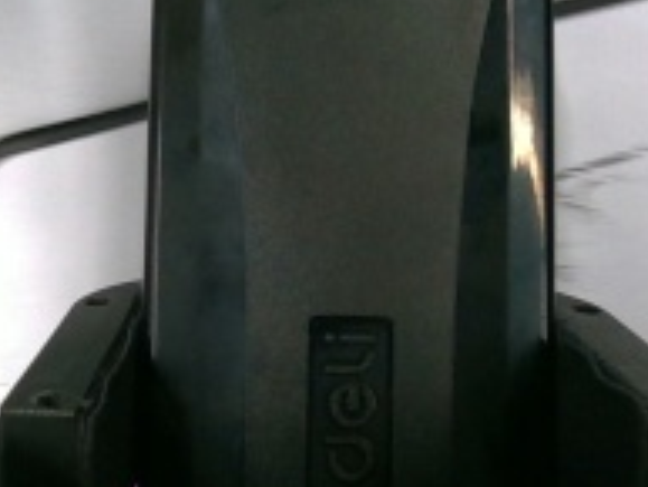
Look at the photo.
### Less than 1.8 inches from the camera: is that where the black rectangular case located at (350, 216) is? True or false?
False

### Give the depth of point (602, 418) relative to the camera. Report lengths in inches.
2.8 inches

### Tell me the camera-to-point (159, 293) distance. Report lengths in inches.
3.0 inches

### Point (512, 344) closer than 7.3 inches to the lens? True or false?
True

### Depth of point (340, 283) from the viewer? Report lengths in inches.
3.1 inches

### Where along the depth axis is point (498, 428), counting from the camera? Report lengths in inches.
3.1 inches

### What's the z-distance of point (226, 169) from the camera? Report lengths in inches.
3.1 inches

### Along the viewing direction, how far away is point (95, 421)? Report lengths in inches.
2.4 inches

